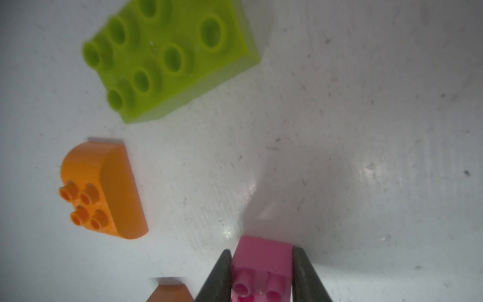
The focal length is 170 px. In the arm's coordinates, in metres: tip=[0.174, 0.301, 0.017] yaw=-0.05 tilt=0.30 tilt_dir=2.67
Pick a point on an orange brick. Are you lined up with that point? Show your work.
Orange brick: pixel (104, 190)
Where the gripper would land: (260, 254)
Offset right in the picture ≈ -0.088 m
Offset up in the picture ≈ 0.031 m
Picture right, in the arm's axes = (cos(yaw), sin(yaw)) = (cos(-0.05), sin(-0.05)) = (0.999, -0.050)
Picture up, in the arm's axes = (-sin(yaw), cos(yaw)) = (0.050, 0.999)
Move = offset right × picture right + offset up × picture up = -0.088 × (0.999, -0.050) + 0.031 × (0.050, 0.999) = (-0.086, 0.035) m
Goal = tip + move = (0.174, 0.301) + (-0.086, 0.035) = (0.088, 0.336) m
Distance to move = √((-0.086)² + 0.035²) = 0.093 m
Lined up (within 0.02 m)? 0.093 ≥ 0.02, so no
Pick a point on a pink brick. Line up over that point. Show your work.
Pink brick: pixel (260, 264)
Where the gripper would land: (260, 254)
Offset right in the picture ≈ 0.003 m
Offset up in the picture ≈ 0.008 m (measured in the arm's xy plane; from this camera angle, the point appears below the landing spot)
Picture right, in the arm's axes = (cos(yaw), sin(yaw)) = (cos(-0.05), sin(-0.05)) = (0.999, -0.050)
Picture up, in the arm's axes = (-sin(yaw), cos(yaw)) = (0.050, 0.999)
Move = offset right × picture right + offset up × picture up = 0.003 × (0.999, -0.050) + 0.008 × (0.050, 0.999) = (0.003, 0.008) m
Goal = tip + move = (0.174, 0.301) + (0.003, 0.008) = (0.177, 0.309) m
Distance to move = √(0.003² + 0.008²) = 0.009 m
Lined up to begin with (within 0.02 m)? 0.009 < 0.02, so yes
